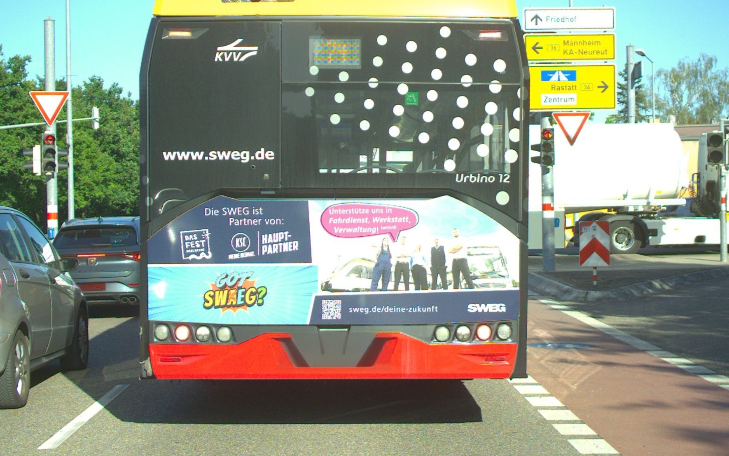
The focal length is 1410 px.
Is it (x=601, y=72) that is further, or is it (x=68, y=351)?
(x=601, y=72)

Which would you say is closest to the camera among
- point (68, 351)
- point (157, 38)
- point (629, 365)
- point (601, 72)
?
point (157, 38)

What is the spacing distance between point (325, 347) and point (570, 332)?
8.50 metres

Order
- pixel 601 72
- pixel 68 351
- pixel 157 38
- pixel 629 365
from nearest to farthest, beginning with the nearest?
pixel 157 38 < pixel 68 351 < pixel 629 365 < pixel 601 72

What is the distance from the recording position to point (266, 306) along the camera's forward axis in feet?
29.7

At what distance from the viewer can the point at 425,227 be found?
904cm

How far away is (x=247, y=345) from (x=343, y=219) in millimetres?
1084

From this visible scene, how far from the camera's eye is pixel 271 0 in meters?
9.25

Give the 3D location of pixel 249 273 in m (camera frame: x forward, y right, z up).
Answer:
(9.08, -0.74, -0.29)

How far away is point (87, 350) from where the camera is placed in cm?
1324

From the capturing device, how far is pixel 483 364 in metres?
9.09

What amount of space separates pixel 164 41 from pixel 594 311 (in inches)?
494

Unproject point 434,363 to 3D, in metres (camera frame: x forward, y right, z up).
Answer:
(9.08, 0.45, -0.87)

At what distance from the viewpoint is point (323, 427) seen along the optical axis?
9.73 meters

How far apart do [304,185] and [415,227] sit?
29.9 inches

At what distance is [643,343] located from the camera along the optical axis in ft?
52.5

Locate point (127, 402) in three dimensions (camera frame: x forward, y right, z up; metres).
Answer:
(11.10, -1.86, -1.36)

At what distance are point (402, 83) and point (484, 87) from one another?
1.78ft

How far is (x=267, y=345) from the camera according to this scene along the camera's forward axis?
9.09 meters

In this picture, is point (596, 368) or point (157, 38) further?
point (596, 368)

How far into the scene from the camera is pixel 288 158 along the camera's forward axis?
356 inches

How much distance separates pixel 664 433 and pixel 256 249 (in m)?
3.07

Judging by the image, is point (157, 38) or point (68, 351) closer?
point (157, 38)
